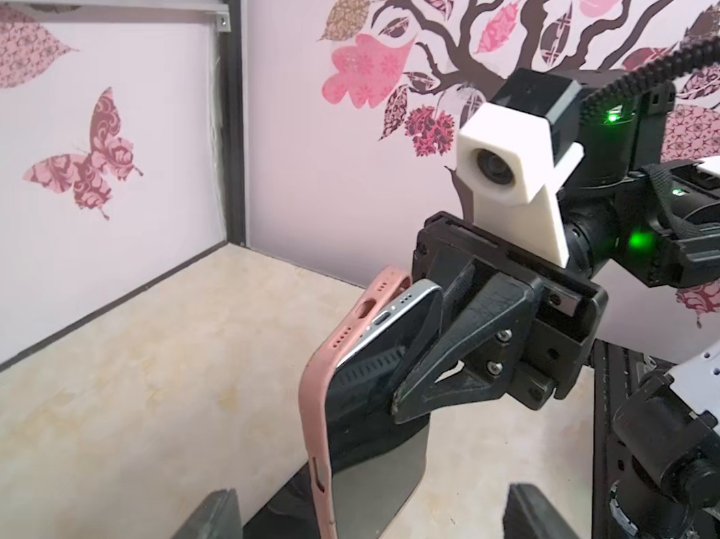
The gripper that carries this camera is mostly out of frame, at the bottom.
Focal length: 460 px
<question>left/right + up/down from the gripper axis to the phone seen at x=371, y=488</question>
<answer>It's 0.003 m right and 0.094 m down in the gripper's frame.</answer>
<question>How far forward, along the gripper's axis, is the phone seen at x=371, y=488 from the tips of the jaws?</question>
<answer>Around 0.080 m to go.</answer>
